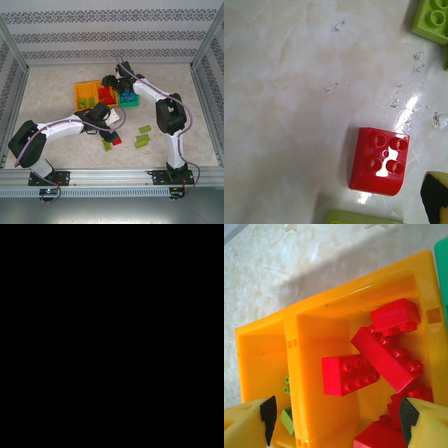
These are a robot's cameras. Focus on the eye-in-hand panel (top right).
Q: How far is the loose red lego at (x=378, y=161) from the end effector fingertips? (in m)
A: Around 0.06 meters
